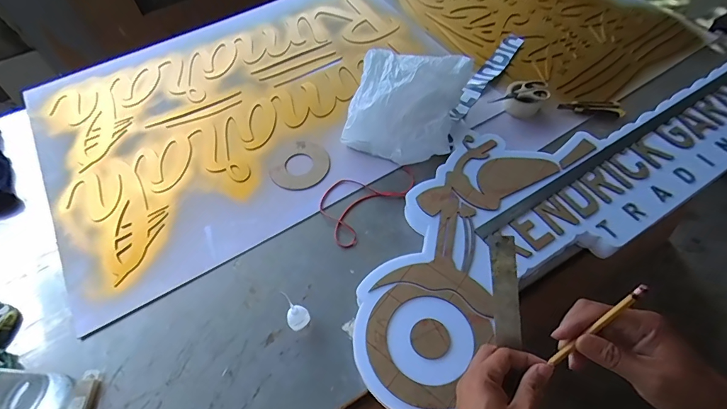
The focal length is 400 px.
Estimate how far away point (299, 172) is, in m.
1.036
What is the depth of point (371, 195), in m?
0.964
